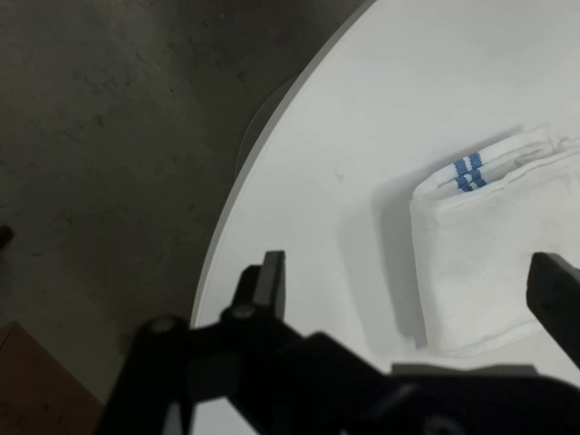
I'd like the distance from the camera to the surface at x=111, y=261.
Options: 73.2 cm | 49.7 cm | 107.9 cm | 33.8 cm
107.9 cm
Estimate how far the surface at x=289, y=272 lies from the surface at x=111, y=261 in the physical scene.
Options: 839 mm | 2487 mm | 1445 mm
839 mm
